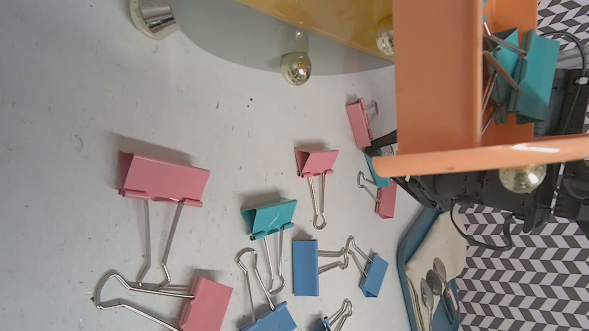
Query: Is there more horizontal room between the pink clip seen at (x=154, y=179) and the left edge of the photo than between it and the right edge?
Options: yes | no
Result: no
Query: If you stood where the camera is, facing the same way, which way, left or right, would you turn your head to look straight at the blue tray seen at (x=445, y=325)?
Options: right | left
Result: right
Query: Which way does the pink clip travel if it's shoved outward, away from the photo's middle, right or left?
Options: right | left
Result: left
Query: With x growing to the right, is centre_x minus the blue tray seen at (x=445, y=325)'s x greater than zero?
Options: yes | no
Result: no
